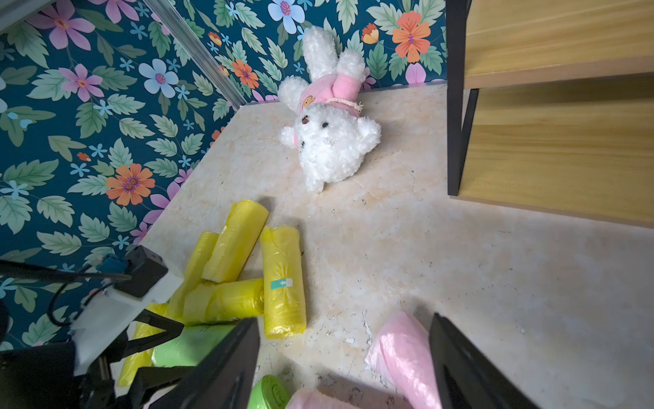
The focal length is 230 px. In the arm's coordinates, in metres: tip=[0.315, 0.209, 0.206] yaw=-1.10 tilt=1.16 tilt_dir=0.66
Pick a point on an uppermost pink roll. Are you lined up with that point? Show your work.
Uppermost pink roll: pixel (404, 354)
Spot straight below the gripper: (409, 362)
Offset right in the picture ≈ -0.004 m
Offset up in the picture ≈ 0.006 m
Picture right, in the arm's axes = (cos(yaw), sin(yaw)) = (cos(-1.10), sin(-1.10)) = (0.454, -0.891)
Picture up, in the arm's axes = (-sin(yaw), cos(yaw)) = (0.891, 0.454)
Move = offset right · picture right + offset up · picture up = -0.004 · (0.454, -0.891) + 0.006 · (0.891, 0.454) = (0.004, 0.006) m
Target = tip + move = (0.315, 0.209) + (0.004, 0.006) = (0.319, 0.215) m
Distance to move = √(0.004² + 0.006²) = 0.007 m
Lined up (within 0.02 m)? 0.007 < 0.02, so yes
